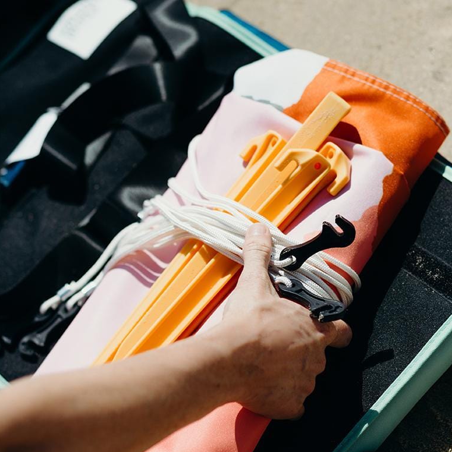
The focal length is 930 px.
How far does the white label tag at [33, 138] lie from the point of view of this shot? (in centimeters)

94.8 centimeters.

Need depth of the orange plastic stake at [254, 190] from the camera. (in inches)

28.8 inches.

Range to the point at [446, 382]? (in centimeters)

78.8 centimeters.

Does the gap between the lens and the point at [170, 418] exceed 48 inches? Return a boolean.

False

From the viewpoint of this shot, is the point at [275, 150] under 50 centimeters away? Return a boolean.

False

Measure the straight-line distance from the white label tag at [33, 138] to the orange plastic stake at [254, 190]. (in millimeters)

320 millimeters.

